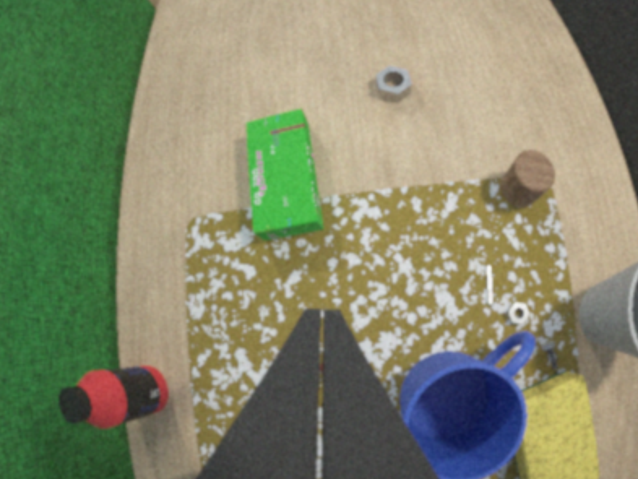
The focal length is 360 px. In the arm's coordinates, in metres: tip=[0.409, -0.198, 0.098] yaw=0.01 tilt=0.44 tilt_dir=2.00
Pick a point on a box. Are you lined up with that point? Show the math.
Box: pixel (283, 176)
Where the gripper would land: (363, 319)
Error right in the image ~ -0.066 m
Error up in the image ~ 0.120 m
Image right, in the arm's axes = (cos(yaw), sin(yaw)) = (cos(0.01), sin(0.01)) = (1.000, 0.010)
Image up, in the arm's axes = (-sin(yaw), cos(yaw)) = (-0.010, 1.000)
Move = error right * image right + error up * image up = -0.066 * (1.000, 0.010) + 0.120 * (-0.010, 1.000) = (-0.067, 0.119) m
Target = tip + move = (0.409, -0.198) + (-0.067, 0.119) = (0.342, -0.079) m
Length of the move = sqrt((-0.067)**2 + 0.119**2) = 0.137 m
Lined up (within 0.02 m)? 0.137 >= 0.02, so no
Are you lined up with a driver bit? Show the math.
Driver bit: pixel (489, 284)
Where the gripper would land: (363, 319)
Error right in the image ~ 0.107 m
Error up in the image ~ 0.027 m
Image right, in the arm's axes = (cos(yaw), sin(yaw)) = (cos(0.01), sin(0.01)) = (1.000, 0.010)
Image up, in the arm's axes = (-sin(yaw), cos(yaw)) = (-0.010, 1.000)
Move = error right * image right + error up * image up = 0.107 * (1.000, 0.010) + 0.027 * (-0.010, 1.000) = (0.107, 0.028) m
Target = tip + move = (0.409, -0.198) + (0.107, 0.028) = (0.516, -0.170) m
Length of the move = sqrt(0.107**2 + 0.028**2) = 0.111 m
Lined up (within 0.02 m)? 0.111 >= 0.02, so no
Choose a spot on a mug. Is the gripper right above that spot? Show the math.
Mug: pixel (468, 409)
Where the gripper would land: (363, 319)
Error right in the image ~ 0.090 m
Error up in the image ~ -0.078 m
Image right, in the arm's axes = (cos(yaw), sin(yaw)) = (cos(0.01), sin(0.01)) = (1.000, 0.010)
Image up, in the arm's axes = (-sin(yaw), cos(yaw)) = (-0.010, 1.000)
Move = error right * image right + error up * image up = 0.090 * (1.000, 0.010) + (-0.078) * (-0.010, 1.000) = (0.091, -0.077) m
Target = tip + move = (0.409, -0.198) + (0.091, -0.077) = (0.500, -0.275) m
Length of the move = sqrt(0.091**2 + (-0.077)**2) = 0.119 m
Lined up (within 0.02 m)? 0.119 >= 0.02, so no
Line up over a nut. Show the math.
Nut: pixel (523, 314)
Where the gripper would land: (363, 319)
Error right in the image ~ 0.137 m
Error up in the image ~ 0.002 m
Image right, in the arm's axes = (cos(yaw), sin(yaw)) = (cos(0.01), sin(0.01)) = (1.000, 0.010)
Image up, in the arm's axes = (-sin(yaw), cos(yaw)) = (-0.010, 1.000)
Move = error right * image right + error up * image up = 0.137 * (1.000, 0.010) + 0.002 * (-0.010, 1.000) = (0.137, 0.003) m
Target = tip + move = (0.409, -0.198) + (0.137, 0.003) = (0.546, -0.195) m
Length of the move = sqrt(0.137**2 + 0.003**2) = 0.137 m
Lined up before the move (within 0.02 m)? 0.137 >= 0.02, so no
